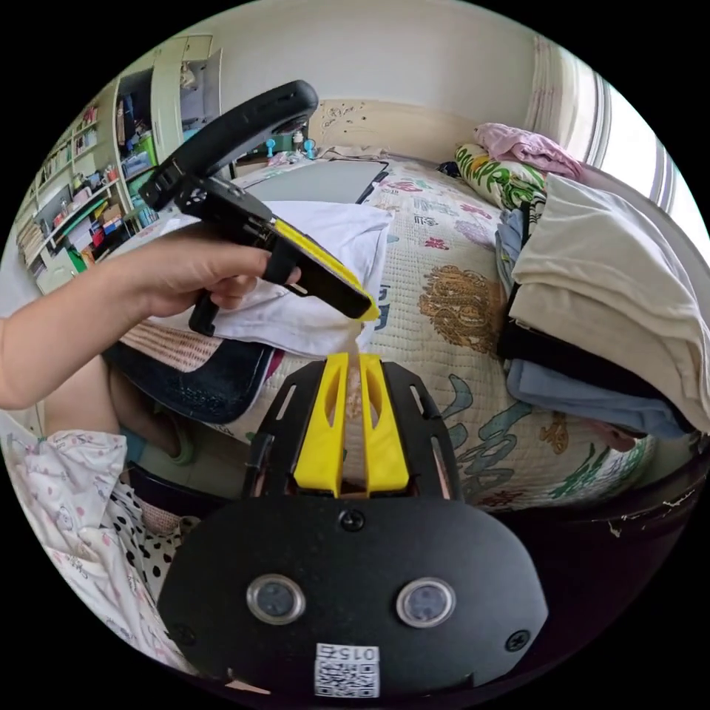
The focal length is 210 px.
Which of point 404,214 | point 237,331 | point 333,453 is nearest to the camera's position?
point 333,453

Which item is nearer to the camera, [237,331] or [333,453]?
[333,453]

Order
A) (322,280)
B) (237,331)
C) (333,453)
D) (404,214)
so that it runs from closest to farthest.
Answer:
(333,453), (322,280), (237,331), (404,214)

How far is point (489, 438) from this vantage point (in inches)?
7.26

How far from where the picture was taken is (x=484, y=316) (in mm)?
250

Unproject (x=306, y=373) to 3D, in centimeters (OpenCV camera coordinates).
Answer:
(-2.2, 0.6, 10.1)

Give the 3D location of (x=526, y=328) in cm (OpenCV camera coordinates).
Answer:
(16.6, -3.2, 15.3)

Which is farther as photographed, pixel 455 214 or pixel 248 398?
pixel 455 214

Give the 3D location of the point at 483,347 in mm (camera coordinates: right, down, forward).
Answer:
(158, -18, 218)

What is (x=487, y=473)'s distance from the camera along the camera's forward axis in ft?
0.63

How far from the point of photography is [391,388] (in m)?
0.09

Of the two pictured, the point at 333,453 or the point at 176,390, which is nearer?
the point at 333,453

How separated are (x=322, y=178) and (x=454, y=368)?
83.9cm

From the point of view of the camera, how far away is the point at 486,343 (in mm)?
223

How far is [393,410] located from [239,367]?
17.7 cm

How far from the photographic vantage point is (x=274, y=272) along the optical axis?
12.4 cm

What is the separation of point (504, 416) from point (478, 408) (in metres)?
0.04

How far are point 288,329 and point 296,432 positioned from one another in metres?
0.16

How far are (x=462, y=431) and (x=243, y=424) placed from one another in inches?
8.92

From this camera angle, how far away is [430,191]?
2.112 feet

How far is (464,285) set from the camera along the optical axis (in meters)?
0.28

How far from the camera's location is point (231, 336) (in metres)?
0.20

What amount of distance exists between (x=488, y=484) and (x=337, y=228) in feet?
1.44
